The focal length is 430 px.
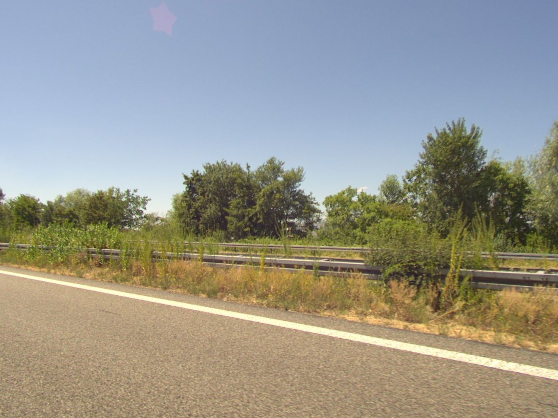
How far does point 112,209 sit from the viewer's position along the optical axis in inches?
2203

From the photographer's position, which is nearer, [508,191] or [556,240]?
[556,240]

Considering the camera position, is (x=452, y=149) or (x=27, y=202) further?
(x=27, y=202)

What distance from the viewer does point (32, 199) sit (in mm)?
76710

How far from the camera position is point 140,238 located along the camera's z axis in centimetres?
1235

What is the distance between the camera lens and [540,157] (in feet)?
96.2

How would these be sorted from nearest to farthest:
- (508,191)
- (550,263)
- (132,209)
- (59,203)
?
(550,263), (508,191), (132,209), (59,203)

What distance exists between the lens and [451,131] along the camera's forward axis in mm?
28899

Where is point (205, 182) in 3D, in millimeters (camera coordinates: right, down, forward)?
(-7708, -2665, 44334)

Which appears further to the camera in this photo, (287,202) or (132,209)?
(132,209)

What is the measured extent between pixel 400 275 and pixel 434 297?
0.77 metres

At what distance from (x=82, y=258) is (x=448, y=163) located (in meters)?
22.4

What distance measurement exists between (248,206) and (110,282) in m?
29.8

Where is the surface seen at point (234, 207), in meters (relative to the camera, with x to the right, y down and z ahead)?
(-4.46, -0.10, 41.82)

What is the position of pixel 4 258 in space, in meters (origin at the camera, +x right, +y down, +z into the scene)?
(-11.89, 2.06, 17.77)

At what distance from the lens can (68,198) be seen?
2884 inches

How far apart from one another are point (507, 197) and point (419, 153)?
20.2 feet

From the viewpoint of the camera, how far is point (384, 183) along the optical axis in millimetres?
39886

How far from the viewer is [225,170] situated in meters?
43.2

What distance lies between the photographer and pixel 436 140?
2808 cm

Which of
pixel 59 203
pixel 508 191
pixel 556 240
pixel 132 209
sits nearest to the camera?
pixel 556 240

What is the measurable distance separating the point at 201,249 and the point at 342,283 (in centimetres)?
456

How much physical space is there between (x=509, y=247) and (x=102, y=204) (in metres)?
48.8
